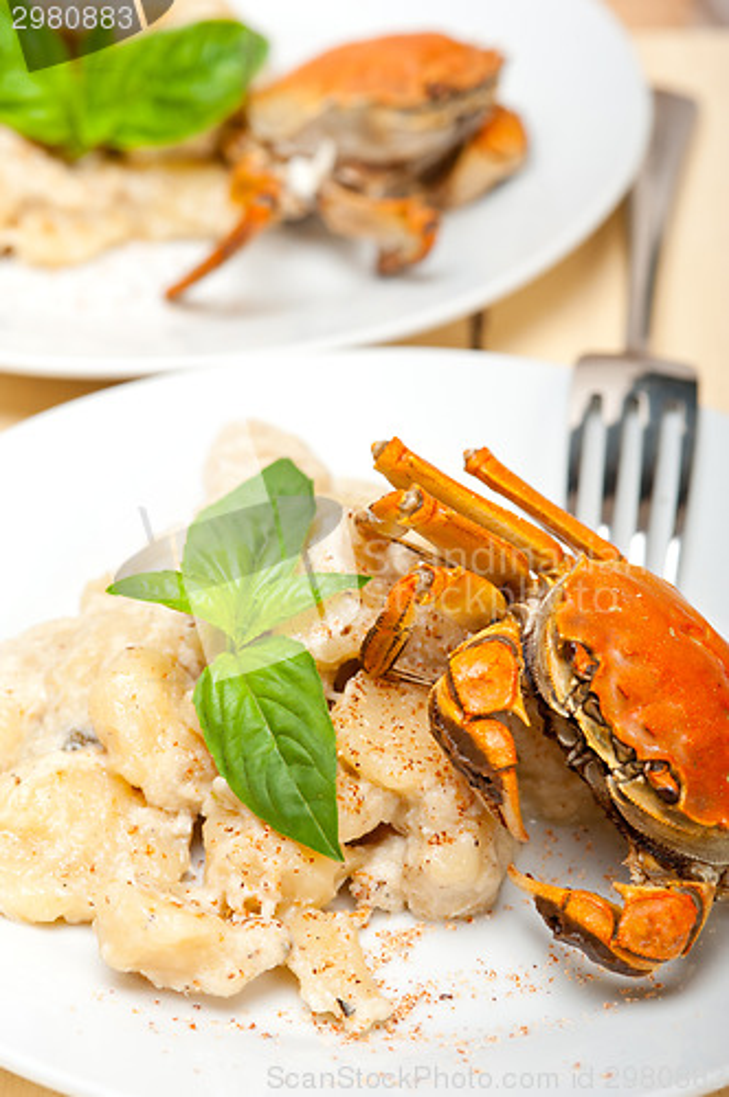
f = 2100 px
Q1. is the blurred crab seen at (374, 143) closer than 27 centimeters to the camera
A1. No.

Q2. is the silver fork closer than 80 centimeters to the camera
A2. Yes.

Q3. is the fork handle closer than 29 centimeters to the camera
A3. No.

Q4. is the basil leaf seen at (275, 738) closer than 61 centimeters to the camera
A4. Yes.

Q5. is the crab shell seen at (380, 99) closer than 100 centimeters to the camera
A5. Yes.

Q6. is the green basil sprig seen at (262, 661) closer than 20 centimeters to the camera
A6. No.

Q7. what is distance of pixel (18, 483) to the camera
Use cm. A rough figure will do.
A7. Approximately 45 centimeters.

